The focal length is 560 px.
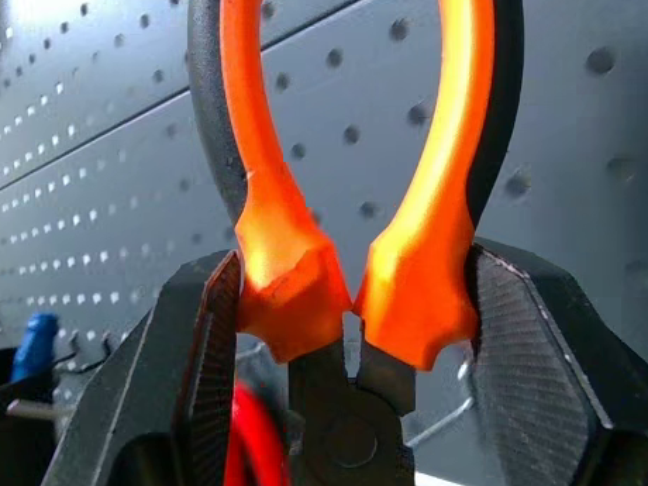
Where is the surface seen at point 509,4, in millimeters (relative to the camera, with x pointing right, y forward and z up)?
(27, 81, 35)

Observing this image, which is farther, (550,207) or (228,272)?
(550,207)

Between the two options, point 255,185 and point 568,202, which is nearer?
point 255,185

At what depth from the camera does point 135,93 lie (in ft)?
0.847

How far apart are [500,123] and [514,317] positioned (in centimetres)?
2.9

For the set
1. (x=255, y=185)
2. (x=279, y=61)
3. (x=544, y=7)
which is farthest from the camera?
(x=279, y=61)

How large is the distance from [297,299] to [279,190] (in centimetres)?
1.7

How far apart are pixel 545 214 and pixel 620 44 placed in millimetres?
42

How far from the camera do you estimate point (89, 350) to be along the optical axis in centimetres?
34.8

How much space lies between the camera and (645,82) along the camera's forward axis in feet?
0.401

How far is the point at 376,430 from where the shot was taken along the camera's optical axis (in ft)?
0.293

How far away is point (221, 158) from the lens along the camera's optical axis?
0.085 meters

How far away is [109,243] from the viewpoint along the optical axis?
31.3 cm

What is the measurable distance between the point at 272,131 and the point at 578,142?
8.3 cm

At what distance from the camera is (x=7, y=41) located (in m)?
0.339

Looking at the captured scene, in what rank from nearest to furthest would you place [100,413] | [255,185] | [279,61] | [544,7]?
[100,413] < [255,185] < [544,7] < [279,61]

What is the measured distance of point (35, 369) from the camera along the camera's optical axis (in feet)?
0.952

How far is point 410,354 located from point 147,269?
0.747 ft

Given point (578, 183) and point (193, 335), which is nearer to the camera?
point (193, 335)

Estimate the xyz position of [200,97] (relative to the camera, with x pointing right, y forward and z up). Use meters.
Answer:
(-0.019, 0.085, 0.023)

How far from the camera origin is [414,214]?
84 mm

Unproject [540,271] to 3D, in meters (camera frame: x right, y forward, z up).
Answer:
(0.030, 0.079, -0.004)

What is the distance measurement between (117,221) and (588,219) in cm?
24.3
